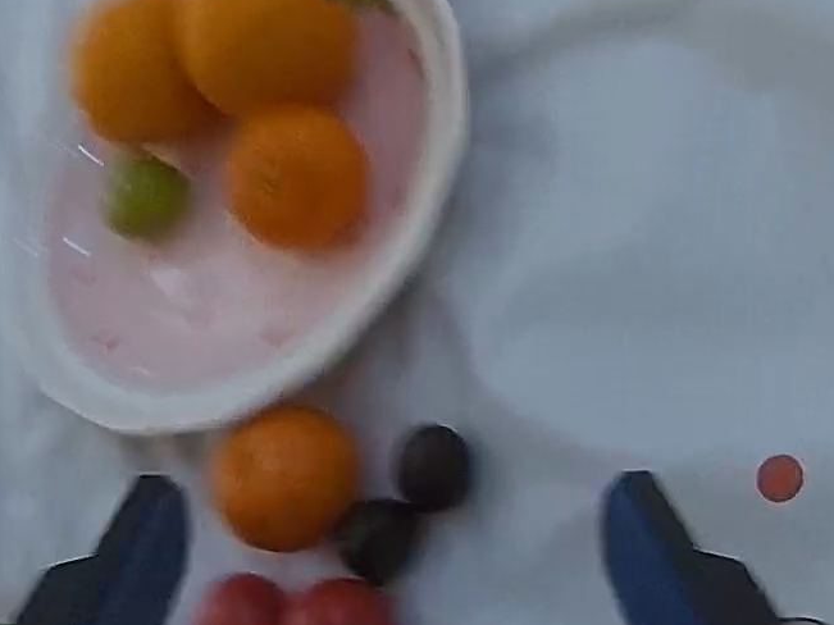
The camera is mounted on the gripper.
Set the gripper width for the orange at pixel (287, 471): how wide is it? 0.043 metres.
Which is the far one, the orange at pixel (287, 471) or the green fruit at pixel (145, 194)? The green fruit.
